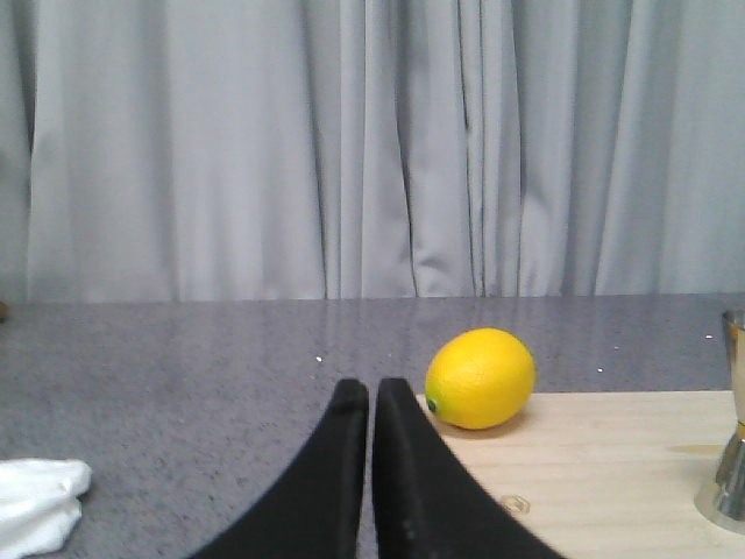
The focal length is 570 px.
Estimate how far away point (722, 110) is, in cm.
78.0
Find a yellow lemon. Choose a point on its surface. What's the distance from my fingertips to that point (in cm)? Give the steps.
Where the fingertips would meet: at (371, 419), depth ~ 11.6 cm
Yellow lemon: at (480, 384), depth ~ 38.2 cm
Ahead = object depth - fingertip depth = 38.2 - 11.6 = 26.6 cm
Right of the fingertips ~ 7.2 cm
Down from the fingertips ~ 5.3 cm
Distance = sqrt(ahead**2 + right**2 + down**2) = sqrt(26.6**2 + 7.2**2 + 5.3**2) = 28.1 cm
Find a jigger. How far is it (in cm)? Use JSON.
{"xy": [719, 500], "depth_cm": 32.2}
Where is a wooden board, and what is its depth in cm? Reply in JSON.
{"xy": [601, 472], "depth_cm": 36.4}
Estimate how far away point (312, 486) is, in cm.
7.5
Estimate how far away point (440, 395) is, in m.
0.388
